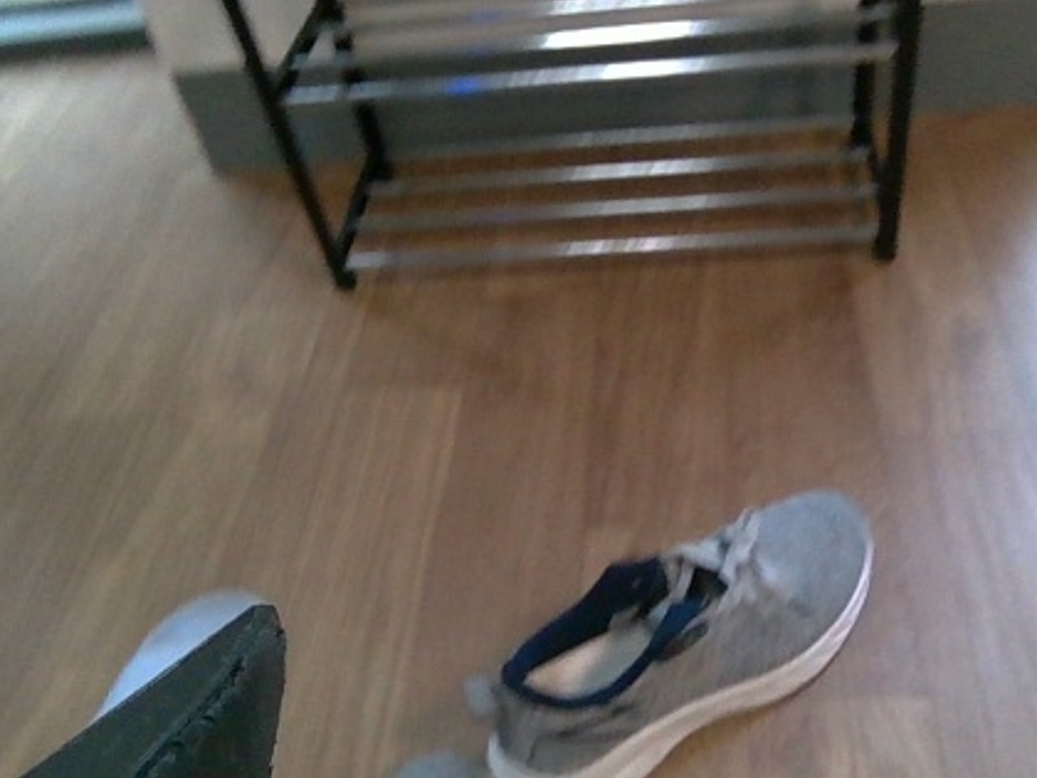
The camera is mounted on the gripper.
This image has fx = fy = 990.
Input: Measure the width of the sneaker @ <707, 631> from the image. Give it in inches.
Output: Around 4.0 inches
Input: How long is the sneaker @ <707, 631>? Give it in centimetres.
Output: Around 26.3 centimetres
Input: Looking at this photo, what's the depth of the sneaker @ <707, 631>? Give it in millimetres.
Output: Around 552 millimetres
